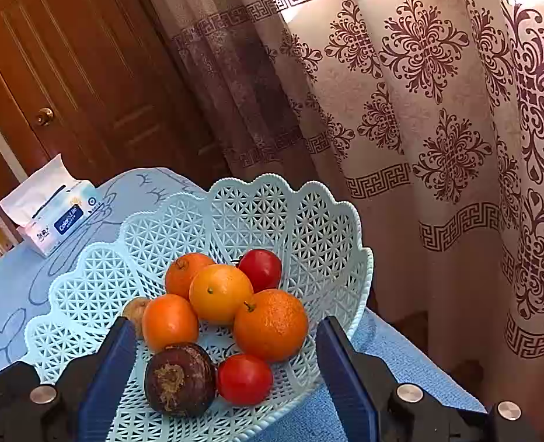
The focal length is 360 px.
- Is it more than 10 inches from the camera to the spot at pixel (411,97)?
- yep
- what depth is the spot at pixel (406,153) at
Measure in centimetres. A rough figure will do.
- The camera is 48 centimetres from the spot at pixel (406,153).
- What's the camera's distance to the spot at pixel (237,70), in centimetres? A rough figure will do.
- About 90 centimetres from the camera.
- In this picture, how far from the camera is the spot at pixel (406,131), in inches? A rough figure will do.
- 18 inches.
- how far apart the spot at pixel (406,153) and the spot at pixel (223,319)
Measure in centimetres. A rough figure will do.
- It's about 39 centimetres.
